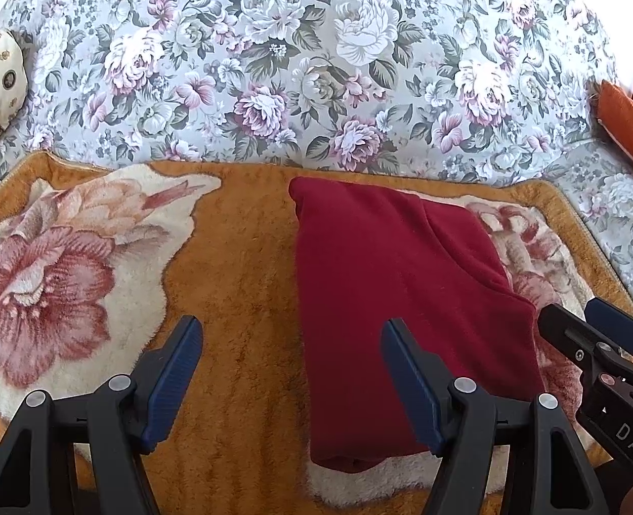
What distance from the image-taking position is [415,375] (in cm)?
8.5

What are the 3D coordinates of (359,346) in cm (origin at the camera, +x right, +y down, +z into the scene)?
(2.7, 5.6, 19.1)

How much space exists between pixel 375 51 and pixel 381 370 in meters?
0.452

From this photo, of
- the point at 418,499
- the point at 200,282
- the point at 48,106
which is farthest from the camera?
the point at 48,106

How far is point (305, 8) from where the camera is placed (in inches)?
14.71

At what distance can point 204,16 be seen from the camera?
369 millimetres

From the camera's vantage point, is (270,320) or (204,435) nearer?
(204,435)

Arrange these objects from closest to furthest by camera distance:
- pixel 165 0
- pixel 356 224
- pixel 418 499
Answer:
1. pixel 418 499
2. pixel 356 224
3. pixel 165 0

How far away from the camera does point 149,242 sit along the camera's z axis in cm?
31.9

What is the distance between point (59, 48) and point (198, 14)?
298mm

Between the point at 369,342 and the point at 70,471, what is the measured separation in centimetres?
17.3

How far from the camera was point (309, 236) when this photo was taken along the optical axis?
254mm

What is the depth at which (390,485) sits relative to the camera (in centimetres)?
17.7

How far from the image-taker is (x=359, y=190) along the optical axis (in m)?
0.298

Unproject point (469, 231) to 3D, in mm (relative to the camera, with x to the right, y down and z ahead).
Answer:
(144, -23, 267)

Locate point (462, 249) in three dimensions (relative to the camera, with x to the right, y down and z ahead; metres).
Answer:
(0.126, -0.006, 0.247)

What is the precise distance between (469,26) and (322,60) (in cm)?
27.8

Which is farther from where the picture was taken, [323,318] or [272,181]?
[272,181]

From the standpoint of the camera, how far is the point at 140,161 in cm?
45.7

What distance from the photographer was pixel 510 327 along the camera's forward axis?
186 millimetres

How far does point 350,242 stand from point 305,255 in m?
0.037

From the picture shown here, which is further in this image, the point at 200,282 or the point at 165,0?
the point at 165,0

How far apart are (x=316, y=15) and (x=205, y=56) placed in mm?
187
